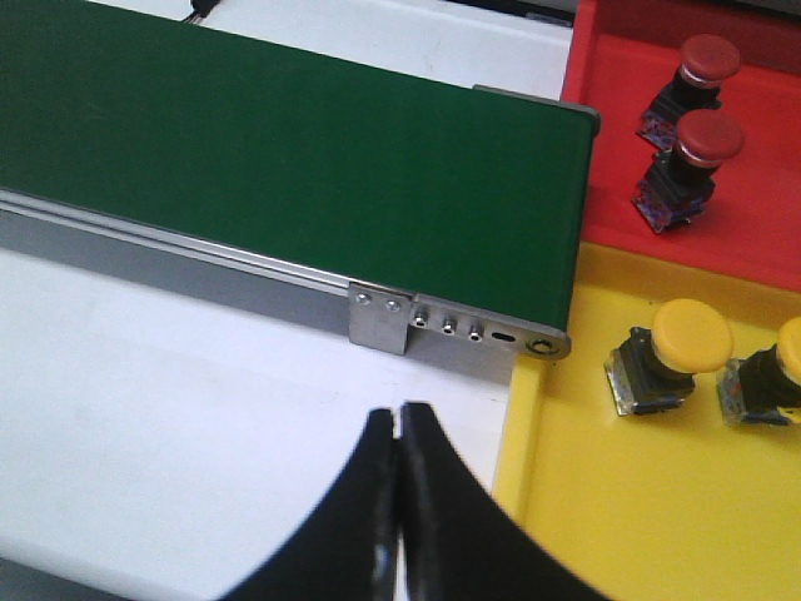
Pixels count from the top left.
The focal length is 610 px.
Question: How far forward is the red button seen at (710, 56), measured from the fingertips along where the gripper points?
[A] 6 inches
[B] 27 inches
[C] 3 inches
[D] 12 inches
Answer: [D]

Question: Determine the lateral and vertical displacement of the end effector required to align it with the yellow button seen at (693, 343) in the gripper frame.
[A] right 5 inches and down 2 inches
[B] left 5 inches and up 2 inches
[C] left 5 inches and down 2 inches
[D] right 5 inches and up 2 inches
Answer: [A]

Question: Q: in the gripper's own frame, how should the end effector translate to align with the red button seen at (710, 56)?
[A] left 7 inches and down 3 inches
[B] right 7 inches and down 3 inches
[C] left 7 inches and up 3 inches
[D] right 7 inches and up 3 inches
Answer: [D]

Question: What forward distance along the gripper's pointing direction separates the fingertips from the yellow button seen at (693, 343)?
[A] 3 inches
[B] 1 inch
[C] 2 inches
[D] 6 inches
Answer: [D]

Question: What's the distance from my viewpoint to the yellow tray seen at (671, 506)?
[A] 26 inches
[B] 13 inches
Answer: [B]

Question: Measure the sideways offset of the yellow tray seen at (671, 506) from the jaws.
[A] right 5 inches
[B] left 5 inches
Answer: [A]

